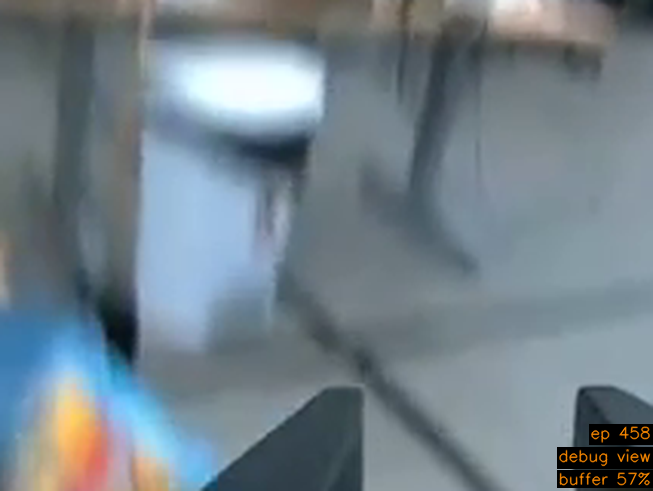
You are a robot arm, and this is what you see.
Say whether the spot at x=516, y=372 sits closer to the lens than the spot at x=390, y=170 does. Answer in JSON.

{"answer": true}

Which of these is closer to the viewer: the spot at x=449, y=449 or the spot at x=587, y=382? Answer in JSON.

{"answer": "spot at x=449, y=449"}

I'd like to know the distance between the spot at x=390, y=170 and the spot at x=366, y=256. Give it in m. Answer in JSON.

{"answer_m": 0.67}

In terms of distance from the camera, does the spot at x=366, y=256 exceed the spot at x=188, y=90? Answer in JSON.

{"answer": true}

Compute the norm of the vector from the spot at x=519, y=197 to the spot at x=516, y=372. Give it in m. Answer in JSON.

{"answer_m": 1.14}

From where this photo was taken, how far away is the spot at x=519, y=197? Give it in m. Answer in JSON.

{"answer_m": 3.42}

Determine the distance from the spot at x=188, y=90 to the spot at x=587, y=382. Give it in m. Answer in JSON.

{"answer_m": 1.18}

